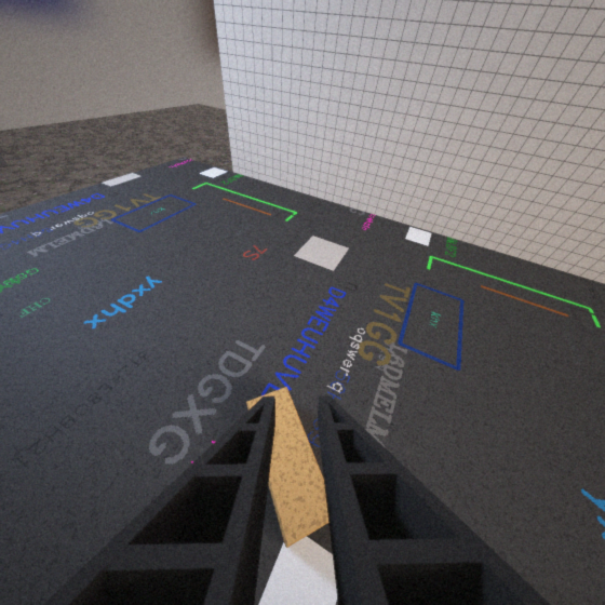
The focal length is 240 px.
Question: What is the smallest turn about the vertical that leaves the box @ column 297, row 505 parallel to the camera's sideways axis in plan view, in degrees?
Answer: about 66°

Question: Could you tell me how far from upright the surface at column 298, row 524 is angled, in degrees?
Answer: about 90°

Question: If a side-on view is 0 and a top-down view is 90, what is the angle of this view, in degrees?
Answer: about 47°

